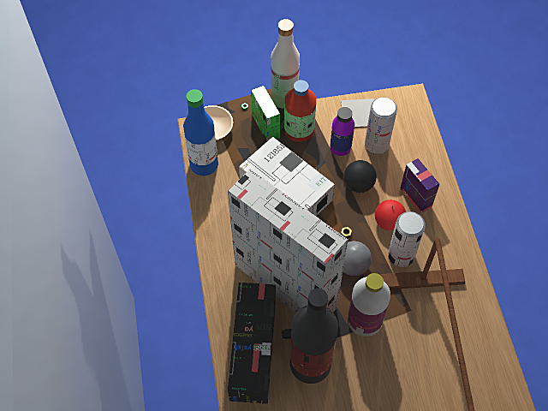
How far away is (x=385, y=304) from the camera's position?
1.383m

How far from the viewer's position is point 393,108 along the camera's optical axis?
62.38 inches

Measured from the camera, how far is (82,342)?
4.882ft

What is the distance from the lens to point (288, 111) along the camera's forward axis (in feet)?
5.347

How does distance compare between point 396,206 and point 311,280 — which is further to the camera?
point 396,206

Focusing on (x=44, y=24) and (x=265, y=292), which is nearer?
(x=265, y=292)

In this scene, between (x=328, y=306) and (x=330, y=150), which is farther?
(x=330, y=150)

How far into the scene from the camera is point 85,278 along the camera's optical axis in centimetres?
162.9

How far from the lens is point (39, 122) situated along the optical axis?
1401mm

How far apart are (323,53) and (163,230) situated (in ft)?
3.093

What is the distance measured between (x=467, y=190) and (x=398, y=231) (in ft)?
4.374

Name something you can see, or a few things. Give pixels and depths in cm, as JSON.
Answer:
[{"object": "ball", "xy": [356, 259], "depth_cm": 149.4}]

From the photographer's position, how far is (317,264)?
1.270 m

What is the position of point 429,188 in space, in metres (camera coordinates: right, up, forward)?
(0.301, 0.032, 1.540)

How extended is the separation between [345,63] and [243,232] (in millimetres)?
1726

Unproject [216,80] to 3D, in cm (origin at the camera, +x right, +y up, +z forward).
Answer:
(-21.4, 46.2, 295.1)

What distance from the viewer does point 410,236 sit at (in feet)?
4.736

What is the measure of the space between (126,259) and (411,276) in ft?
4.226
